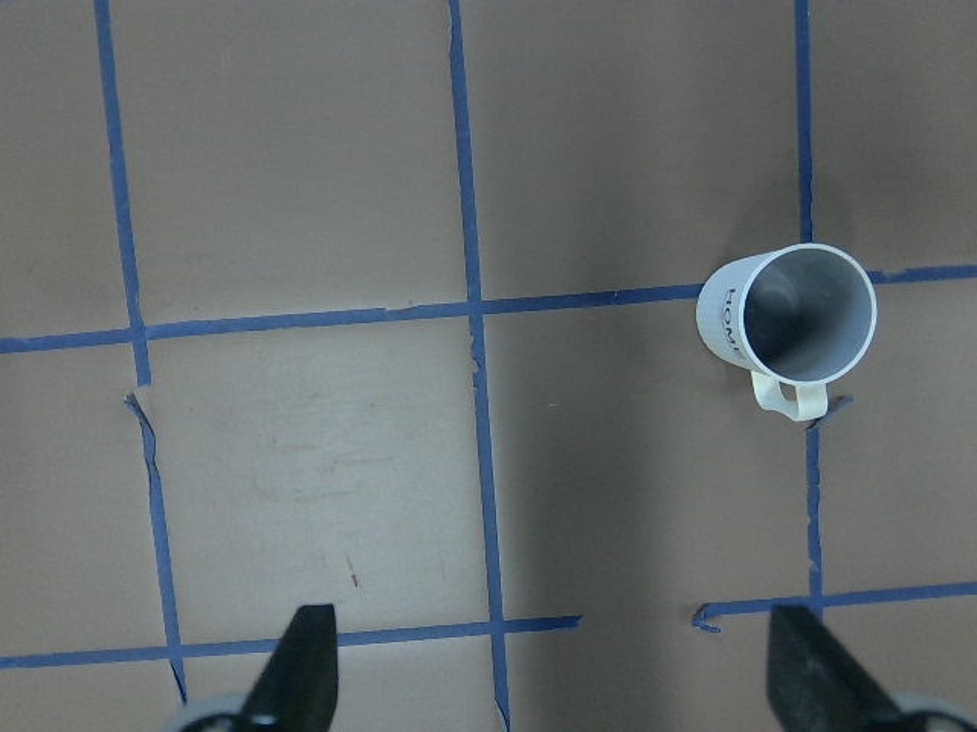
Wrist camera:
Query: how far forward along the tool axis is the cup relative to the finger tips
[m] Return JSON.
Result: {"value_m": 0.352}
Query: Relative to the gripper, how far over to the left or right is the cup? [m] Return JSON. Use signs: + is right.
Result: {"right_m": 0.194}
